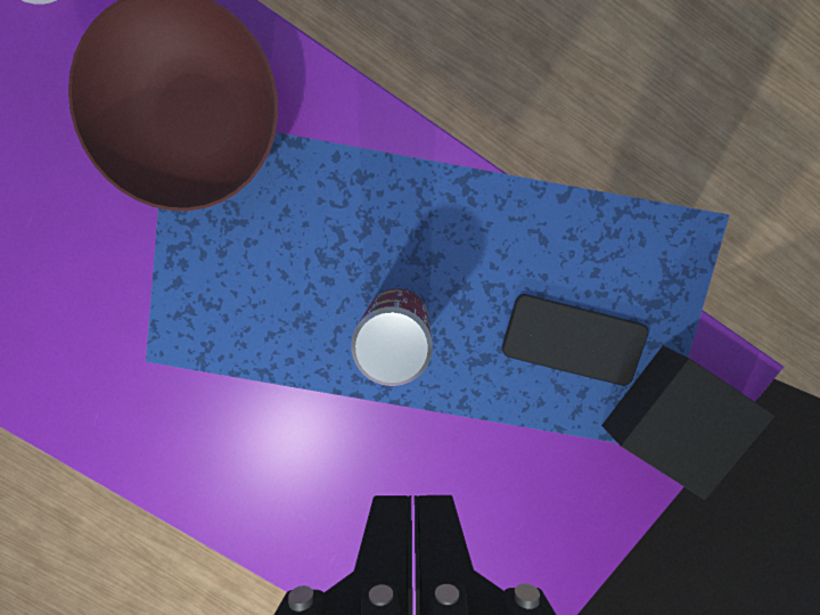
The straight-line distance between the gripper tips and the box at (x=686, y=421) is 0.428 meters.
The can sits 0.373 meters from the camera.
The arm's lateral step to align the jaws with the phone is 0.171 meters right.
The Euclidean distance from the gripper fingertips to the spot at (x=247, y=263) is 0.410 meters.
The spot at (x=607, y=401) is located 0.437 meters from the end effector's fingertips.
From the hand's current position, the can is to the left.
